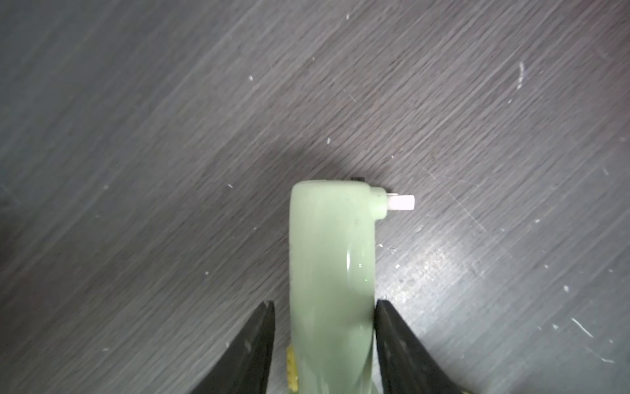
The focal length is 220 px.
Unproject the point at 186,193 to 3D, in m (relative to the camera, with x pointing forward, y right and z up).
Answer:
(0.110, -0.067, -0.002)

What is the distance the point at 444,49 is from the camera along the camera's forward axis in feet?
0.36

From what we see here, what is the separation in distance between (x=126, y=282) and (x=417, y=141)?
163 millimetres

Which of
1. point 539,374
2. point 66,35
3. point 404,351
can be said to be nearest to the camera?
point 404,351

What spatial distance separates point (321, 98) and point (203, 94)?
0.06 meters

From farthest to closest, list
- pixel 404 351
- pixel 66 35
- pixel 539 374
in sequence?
pixel 539 374 > pixel 66 35 > pixel 404 351

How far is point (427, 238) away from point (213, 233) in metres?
0.11

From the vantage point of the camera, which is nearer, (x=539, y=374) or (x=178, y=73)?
(x=178, y=73)

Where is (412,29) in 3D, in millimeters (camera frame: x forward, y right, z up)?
(108, 44, 73)

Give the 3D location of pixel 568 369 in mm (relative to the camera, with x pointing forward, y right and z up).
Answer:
(127, 142, -97)

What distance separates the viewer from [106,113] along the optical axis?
106 millimetres

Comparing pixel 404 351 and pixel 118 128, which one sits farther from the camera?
pixel 118 128

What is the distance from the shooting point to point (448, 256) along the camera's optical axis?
0.12 m

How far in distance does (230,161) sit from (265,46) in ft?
0.18

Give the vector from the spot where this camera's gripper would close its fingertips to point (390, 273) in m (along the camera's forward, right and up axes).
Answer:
(0.022, 0.037, 0.009)

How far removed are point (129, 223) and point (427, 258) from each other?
0.15m

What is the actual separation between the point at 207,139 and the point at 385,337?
113mm

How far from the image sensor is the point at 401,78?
109mm

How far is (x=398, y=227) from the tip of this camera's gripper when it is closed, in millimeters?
56

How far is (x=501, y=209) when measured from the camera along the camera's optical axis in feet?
0.38

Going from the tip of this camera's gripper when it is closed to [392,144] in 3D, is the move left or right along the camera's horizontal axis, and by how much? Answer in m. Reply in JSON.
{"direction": "right", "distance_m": 0.036}

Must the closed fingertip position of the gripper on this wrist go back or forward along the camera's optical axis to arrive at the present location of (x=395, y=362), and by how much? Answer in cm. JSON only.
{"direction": "back", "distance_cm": 2.2}

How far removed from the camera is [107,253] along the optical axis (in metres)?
0.11

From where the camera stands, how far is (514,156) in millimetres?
115

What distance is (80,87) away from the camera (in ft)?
0.34

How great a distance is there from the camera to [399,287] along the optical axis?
0.389 ft
